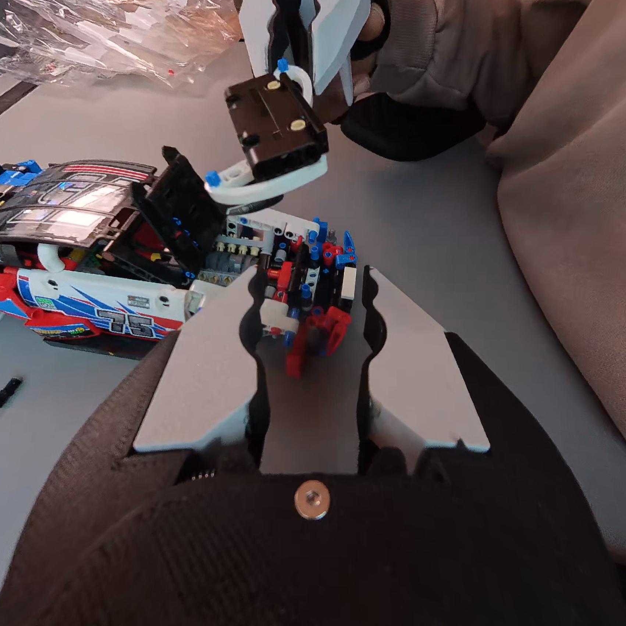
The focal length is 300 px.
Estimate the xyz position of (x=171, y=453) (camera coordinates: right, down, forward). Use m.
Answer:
(-0.029, 0.029, 0.063)

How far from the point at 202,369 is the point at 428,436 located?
2.27 inches

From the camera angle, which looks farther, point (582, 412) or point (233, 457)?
point (582, 412)

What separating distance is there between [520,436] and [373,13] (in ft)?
0.717

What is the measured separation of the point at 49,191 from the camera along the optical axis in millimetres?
168

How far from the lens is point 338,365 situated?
7.39 inches

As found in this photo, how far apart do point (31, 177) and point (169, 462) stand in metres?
0.262

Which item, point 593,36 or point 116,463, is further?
point 593,36

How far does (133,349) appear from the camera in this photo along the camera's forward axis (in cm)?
18.4

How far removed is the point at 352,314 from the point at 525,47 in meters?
0.302

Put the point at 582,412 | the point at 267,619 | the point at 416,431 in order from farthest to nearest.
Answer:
the point at 582,412
the point at 416,431
the point at 267,619

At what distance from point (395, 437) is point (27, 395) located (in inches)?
8.33

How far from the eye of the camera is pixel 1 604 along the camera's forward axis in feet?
0.148

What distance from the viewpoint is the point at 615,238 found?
175 mm

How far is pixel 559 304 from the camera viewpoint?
0.201 metres

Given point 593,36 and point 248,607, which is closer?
point 248,607

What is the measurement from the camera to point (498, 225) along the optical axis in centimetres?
26.0

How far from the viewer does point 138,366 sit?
8.2 cm

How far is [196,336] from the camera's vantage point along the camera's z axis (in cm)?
9.1

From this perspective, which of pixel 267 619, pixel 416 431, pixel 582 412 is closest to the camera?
pixel 267 619

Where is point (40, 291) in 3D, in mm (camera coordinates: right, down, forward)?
(-150, -13, 164)

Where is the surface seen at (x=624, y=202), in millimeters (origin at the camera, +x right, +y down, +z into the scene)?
(185, -66, 171)

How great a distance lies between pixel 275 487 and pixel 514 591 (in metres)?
0.037
